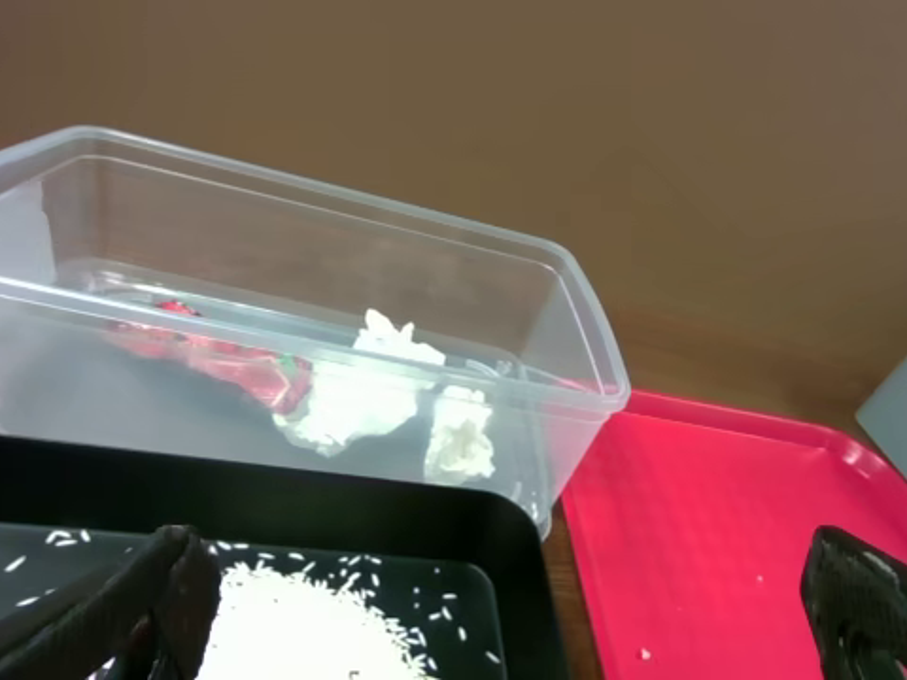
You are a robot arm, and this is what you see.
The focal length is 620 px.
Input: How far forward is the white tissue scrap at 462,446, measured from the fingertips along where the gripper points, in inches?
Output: 6.2 in
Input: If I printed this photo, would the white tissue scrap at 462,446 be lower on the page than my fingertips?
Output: no
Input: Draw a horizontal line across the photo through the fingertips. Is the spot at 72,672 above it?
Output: no
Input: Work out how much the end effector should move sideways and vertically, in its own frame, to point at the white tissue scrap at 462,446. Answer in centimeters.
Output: 2.2 cm left, then 9.2 cm down
